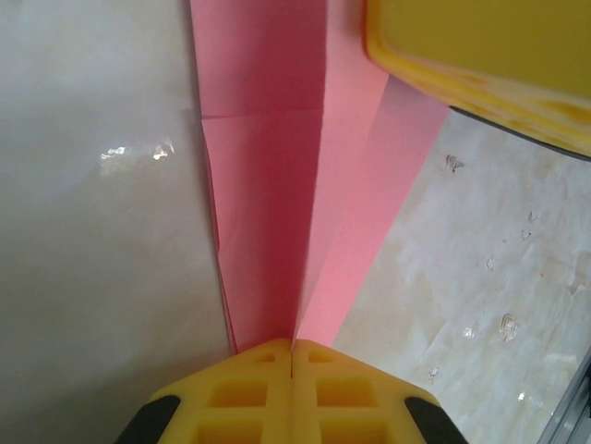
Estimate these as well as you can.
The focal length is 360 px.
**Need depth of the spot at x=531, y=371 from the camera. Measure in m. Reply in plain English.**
The estimated depth of the spot at x=531, y=371 from the camera is 0.205 metres.

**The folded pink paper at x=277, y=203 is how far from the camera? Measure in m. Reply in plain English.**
The estimated depth of the folded pink paper at x=277, y=203 from the camera is 0.084 metres.

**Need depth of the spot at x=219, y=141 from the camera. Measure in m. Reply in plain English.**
The range from the camera to the spot at x=219, y=141 is 0.078 metres.

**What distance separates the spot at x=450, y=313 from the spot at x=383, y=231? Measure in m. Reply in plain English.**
distance from the spot at x=450, y=313 to the spot at x=383, y=231 is roughly 0.056 metres

